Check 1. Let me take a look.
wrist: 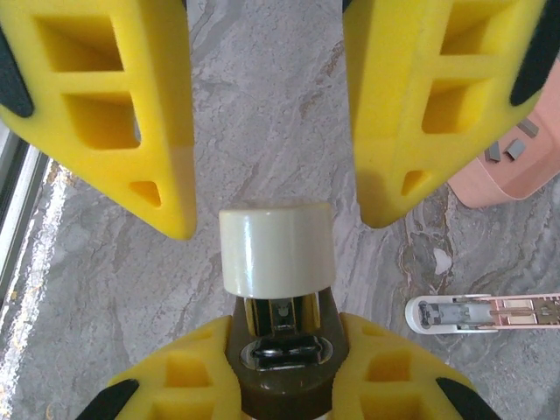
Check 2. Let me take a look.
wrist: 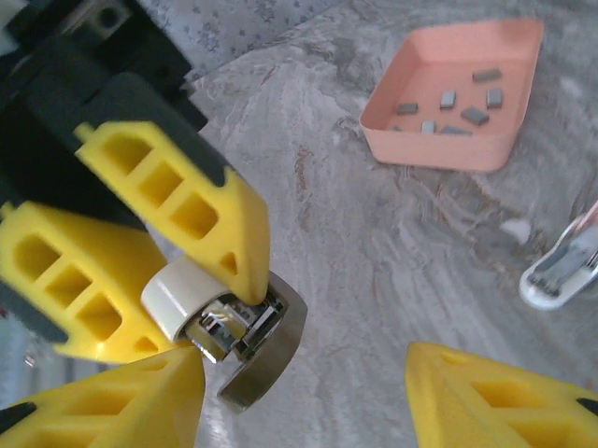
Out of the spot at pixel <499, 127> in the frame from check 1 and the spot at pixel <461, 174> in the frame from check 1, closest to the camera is the spot at pixel <499, 127> in the frame from check 1.
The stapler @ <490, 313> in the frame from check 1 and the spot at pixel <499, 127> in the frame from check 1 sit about 23.6 cm from each other.
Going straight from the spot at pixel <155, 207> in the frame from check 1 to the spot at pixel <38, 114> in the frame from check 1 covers 2.4 cm.
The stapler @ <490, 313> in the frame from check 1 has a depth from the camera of 24.9 cm.
